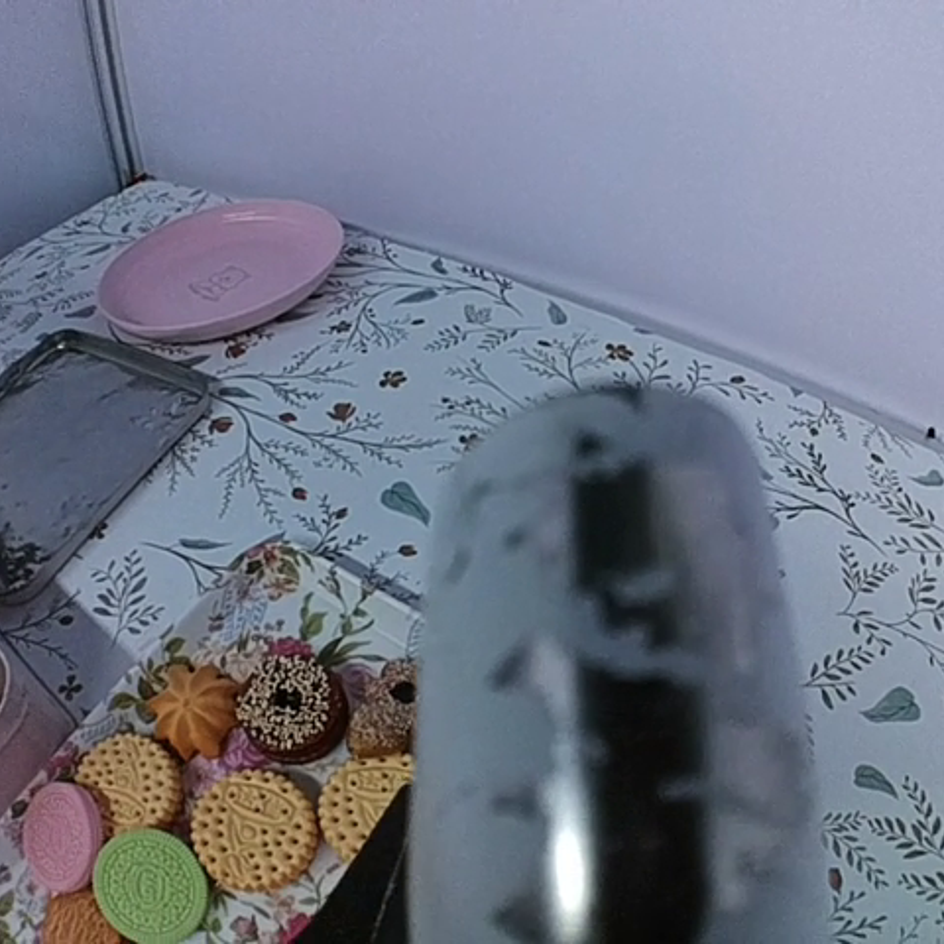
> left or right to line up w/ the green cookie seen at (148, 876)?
left
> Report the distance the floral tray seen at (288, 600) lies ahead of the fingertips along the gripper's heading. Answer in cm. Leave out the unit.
17.0
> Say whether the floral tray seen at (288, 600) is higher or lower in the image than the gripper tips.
higher
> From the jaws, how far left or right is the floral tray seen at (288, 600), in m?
left by 0.114
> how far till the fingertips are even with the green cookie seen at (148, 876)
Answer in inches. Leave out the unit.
1.5
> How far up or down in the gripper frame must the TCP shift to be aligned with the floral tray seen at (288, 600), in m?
down by 0.088
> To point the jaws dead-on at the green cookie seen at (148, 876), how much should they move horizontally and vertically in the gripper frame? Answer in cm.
left by 14.0 / down by 12.0
